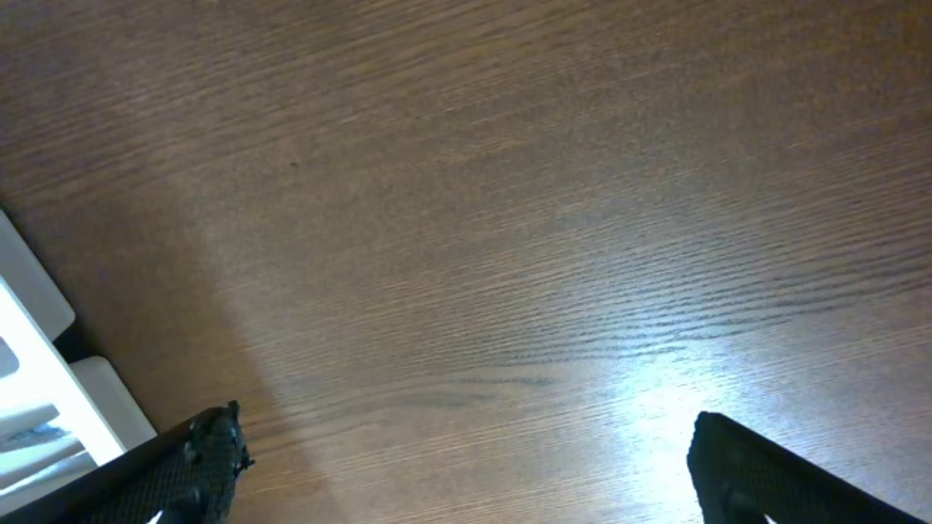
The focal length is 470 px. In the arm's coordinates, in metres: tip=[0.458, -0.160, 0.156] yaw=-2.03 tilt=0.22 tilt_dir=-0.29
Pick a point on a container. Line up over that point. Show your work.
Container: at (35, 370)
Spot straight below the gripper: (474, 263)
Offset right in the image ≈ -0.201 m
Offset up in the image ≈ -0.044 m
Image right, in the arm's axes = (cos(yaw), sin(yaw)) = (cos(-2.03), sin(-2.03)) = (-0.443, -0.896)
Image up, in the arm's axes = (-sin(yaw), cos(yaw)) = (0.896, -0.443)
Move = offset right × image right + offset up × image up = -0.201 × (-0.443, -0.896) + (-0.044) × (0.896, -0.443) = (0.050, 0.200) m
New position = tip + move = (0.458, -0.160) + (0.050, 0.200) = (0.508, 0.040) m
Distance to move = √(0.050² + 0.200²) = 0.206 m
Lined up before moving (within 0.02 m)? 0.206 ≥ 0.02, so no
